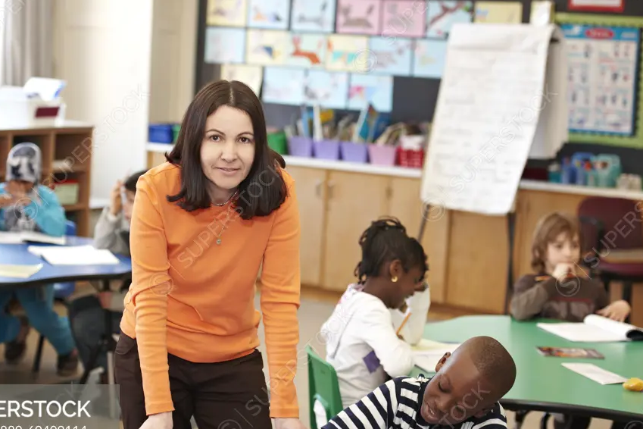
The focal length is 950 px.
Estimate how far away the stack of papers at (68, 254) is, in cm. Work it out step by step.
Opposite edges: (34, 254), (114, 255)
Actual span ≈ 33.5 cm
Span in the image = √((114 - 34)² + (255 - 254)²) = 80 px
Distance from the camera = focal length · actual span / span in the image = 950 · 33.5 / 80 = 397.8 cm
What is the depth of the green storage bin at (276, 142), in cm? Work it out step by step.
Opposite edges: (280, 130), (280, 154)
Actual span ≈ 16.4 cm
Span in the image = 154 - 130 = 24 px
Distance from the camera = focal length · actual span / span in the image = 950 · 16.4 / 24 = 649.2 cm
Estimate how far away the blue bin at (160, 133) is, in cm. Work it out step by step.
Opposite edges: (147, 133), (174, 133)
Actual span ≈ 18.6 cm
Span in the image = 174 - 147 = 27 px
Distance from the camera = focal length · actual span / span in the image = 950 · 18.6 / 27 = 654.4 cm
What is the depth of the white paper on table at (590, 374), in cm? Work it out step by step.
Opposite edges: (566, 362), (618, 384)
Actual span ≈ 16.3 cm
Span in the image = √((618 - 566)² + (384 - 362)²) = 56 px
Distance from the camera = focal length · actual span / span in the image = 950 · 16.3 / 56 = 276.5 cm
